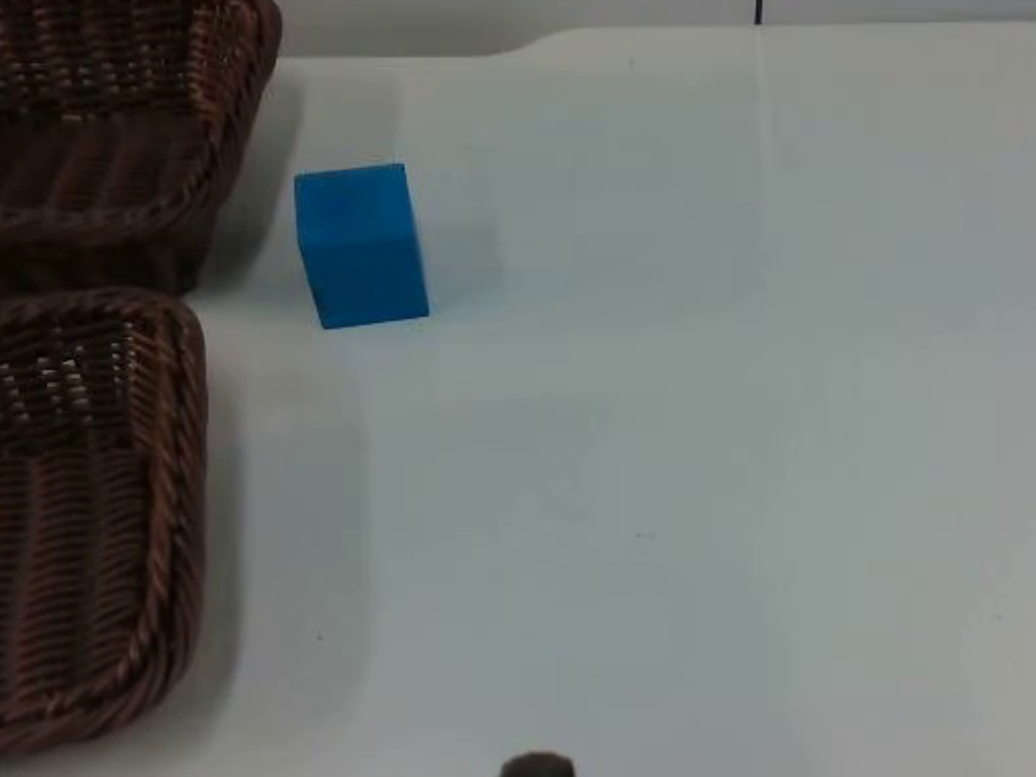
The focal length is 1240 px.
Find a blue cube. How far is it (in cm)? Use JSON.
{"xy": [360, 246], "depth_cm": 53.0}
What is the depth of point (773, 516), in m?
0.491
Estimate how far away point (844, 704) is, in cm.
43.6
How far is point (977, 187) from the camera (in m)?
0.624
